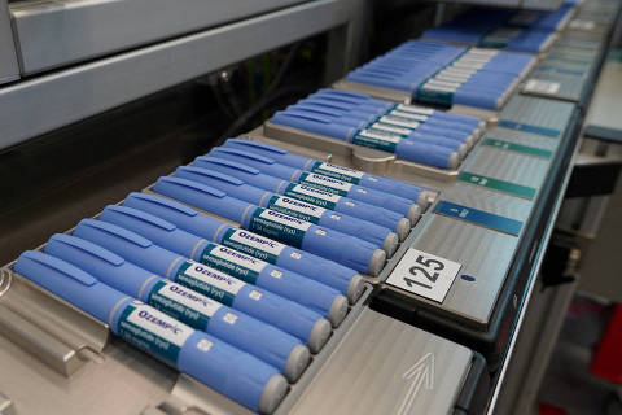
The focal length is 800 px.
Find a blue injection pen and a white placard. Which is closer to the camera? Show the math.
Blue injection pen: at (184, 304), depth ≈ 40.4 cm
White placard: at (424, 274), depth ≈ 45.8 cm
Compare the depths: 40.4 < 45.8
Closer to the camera: blue injection pen
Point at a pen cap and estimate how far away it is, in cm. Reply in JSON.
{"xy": [69, 284], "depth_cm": 41.6}
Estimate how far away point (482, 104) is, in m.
0.681
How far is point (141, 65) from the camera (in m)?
0.539
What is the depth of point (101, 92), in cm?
51.2
